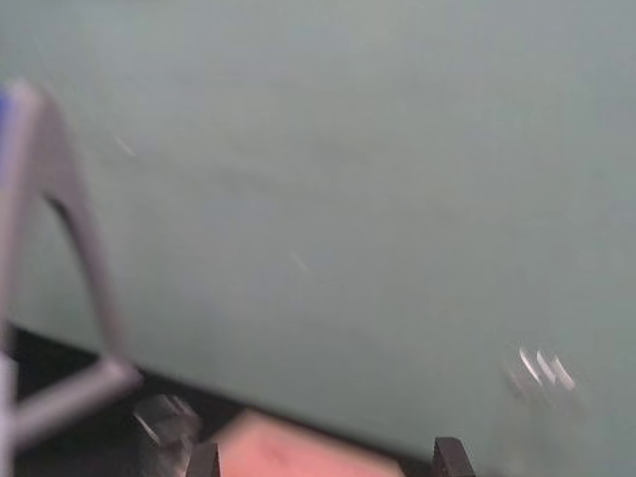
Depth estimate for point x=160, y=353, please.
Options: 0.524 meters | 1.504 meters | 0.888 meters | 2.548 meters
0.888 meters
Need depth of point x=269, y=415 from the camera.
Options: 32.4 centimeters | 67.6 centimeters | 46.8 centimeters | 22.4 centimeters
46.8 centimeters
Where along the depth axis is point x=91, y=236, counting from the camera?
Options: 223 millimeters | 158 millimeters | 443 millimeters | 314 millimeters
443 millimeters
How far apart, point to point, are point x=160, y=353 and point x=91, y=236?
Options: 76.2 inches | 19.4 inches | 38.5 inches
19.4 inches
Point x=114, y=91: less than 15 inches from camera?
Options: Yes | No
No
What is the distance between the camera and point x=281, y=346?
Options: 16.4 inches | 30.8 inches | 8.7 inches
30.8 inches
